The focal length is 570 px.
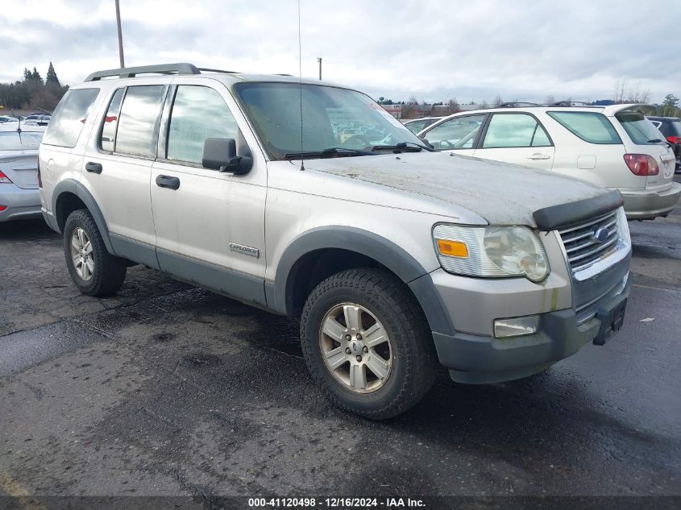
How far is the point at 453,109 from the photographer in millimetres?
21969

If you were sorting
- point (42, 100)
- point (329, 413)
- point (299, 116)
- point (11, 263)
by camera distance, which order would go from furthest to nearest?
point (42, 100), point (11, 263), point (299, 116), point (329, 413)

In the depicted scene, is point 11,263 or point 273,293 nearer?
point 273,293

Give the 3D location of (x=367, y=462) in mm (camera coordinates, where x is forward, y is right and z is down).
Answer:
(2695, 130, 990)

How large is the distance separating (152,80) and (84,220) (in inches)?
55.7

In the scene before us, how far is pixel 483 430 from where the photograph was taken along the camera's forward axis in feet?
9.81

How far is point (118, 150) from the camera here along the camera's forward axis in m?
4.48

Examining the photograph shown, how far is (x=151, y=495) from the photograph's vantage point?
2.46m

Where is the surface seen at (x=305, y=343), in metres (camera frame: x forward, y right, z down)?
(3.23, -0.20, 0.51)

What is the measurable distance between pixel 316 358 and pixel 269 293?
0.51 meters

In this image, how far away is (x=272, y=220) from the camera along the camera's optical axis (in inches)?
129

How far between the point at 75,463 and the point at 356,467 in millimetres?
1333

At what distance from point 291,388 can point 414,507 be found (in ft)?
4.10

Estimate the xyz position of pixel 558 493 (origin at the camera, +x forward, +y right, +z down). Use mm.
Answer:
(2475, 954, 1042)

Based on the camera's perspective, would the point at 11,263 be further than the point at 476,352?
Yes

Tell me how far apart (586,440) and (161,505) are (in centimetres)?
207

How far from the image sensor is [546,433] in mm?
2963

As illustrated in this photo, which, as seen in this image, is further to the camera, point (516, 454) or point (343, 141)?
point (343, 141)

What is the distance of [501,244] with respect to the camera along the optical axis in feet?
8.52

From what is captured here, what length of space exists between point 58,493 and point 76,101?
3799mm

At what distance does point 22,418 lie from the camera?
122 inches

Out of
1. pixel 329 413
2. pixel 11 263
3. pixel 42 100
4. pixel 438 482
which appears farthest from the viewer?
pixel 42 100

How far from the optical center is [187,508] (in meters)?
2.38
